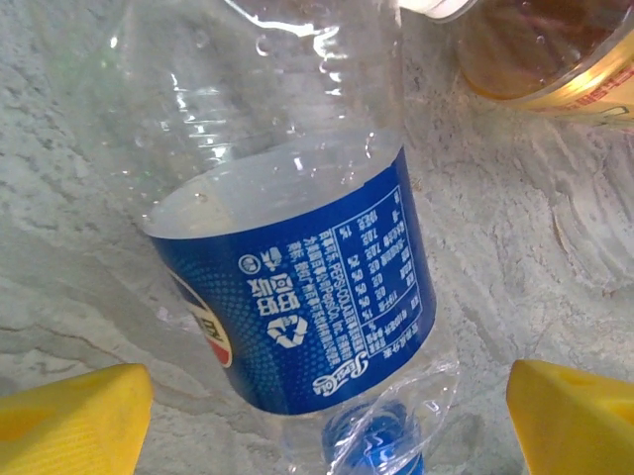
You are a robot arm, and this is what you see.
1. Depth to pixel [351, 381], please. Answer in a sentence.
Looking through the camera, pixel [351, 381] is about 3 inches away.
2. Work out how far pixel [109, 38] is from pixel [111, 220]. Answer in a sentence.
The distance of pixel [109, 38] from pixel [111, 220] is about 2 inches.
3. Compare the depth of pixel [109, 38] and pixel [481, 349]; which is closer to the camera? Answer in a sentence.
Of pixel [109, 38] and pixel [481, 349], the camera is closer to pixel [109, 38].
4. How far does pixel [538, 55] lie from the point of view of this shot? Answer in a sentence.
Pixel [538, 55] appears at a camera distance of 4 inches.
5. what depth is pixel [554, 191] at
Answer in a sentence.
From the viewpoint of this photo, pixel [554, 191] is 7 inches away.
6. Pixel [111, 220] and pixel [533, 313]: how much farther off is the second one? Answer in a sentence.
The depth gap between pixel [111, 220] and the farther pixel [533, 313] is 3 inches.
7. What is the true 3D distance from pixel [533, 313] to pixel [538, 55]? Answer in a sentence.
As the crow flies, pixel [533, 313] to pixel [538, 55] is 5 inches.
